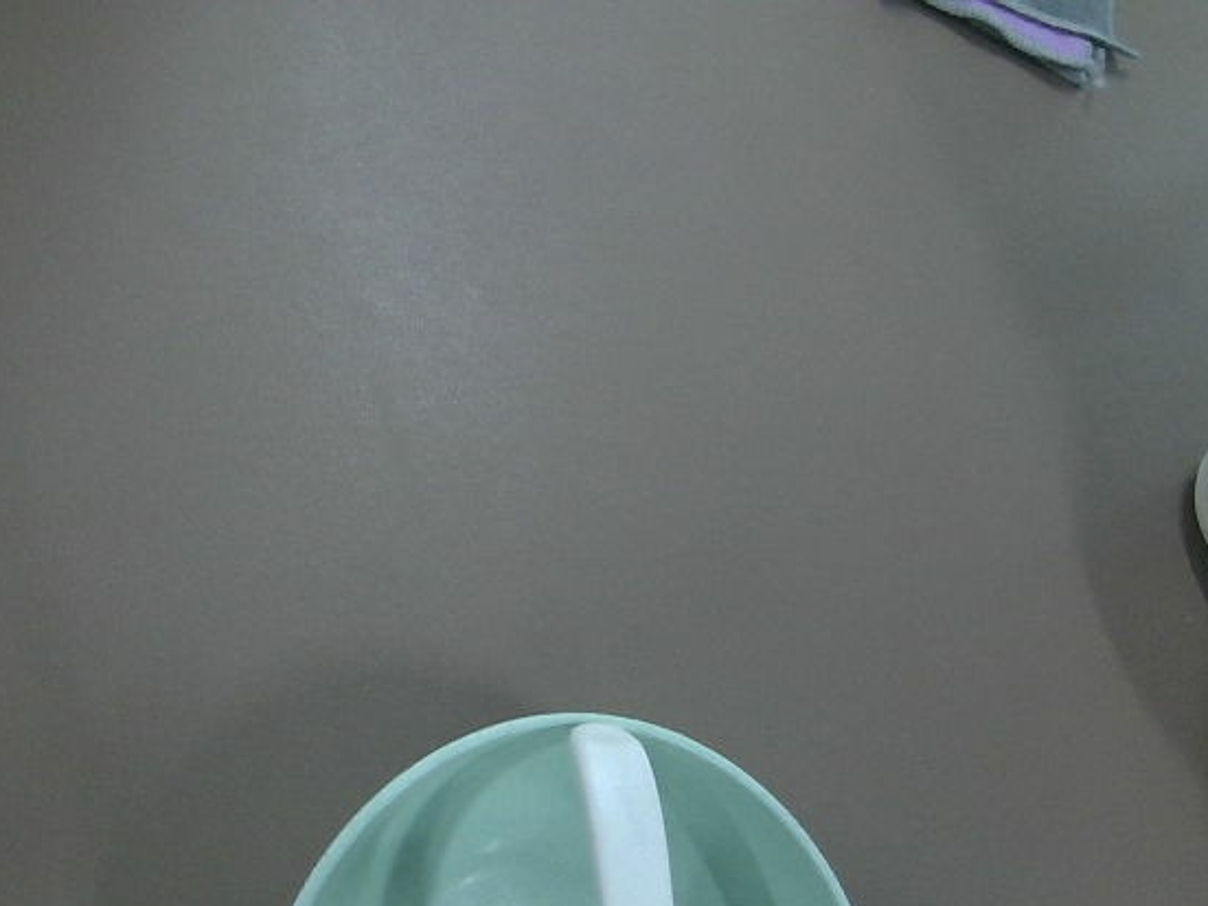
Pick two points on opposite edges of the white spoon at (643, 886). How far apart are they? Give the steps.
Physical span ≈ 1.4 cm
Edges: (600, 892), (669, 883)
Span in pixels = √((669 - 600)² + (892 - 883)²) = 70 px
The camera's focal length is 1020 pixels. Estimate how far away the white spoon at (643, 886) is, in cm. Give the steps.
Depth = focal length × physical span / span in pixels = 1020 × 1.4 / 70 = 20.4 cm
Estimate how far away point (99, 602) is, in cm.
25.4
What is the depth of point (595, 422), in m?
0.32
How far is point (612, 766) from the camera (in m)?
0.21
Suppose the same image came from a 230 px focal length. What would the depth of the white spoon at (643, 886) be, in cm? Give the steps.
Depth = focal length × physical span / span in pixels = 230 × 1.4 / 70 = 4.6 cm
